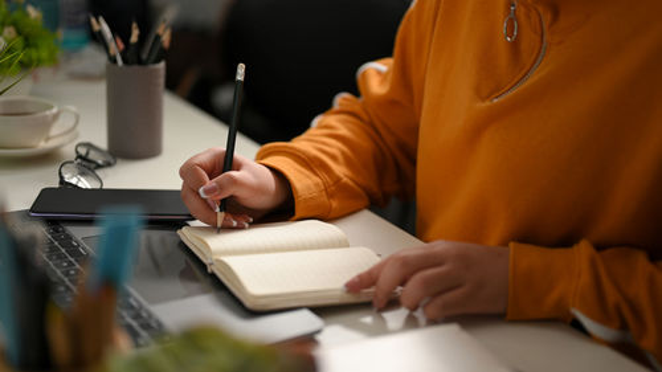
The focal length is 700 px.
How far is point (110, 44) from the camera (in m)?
0.99
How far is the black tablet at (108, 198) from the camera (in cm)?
79.2
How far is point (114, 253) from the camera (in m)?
0.32
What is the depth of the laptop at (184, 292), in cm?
61.7
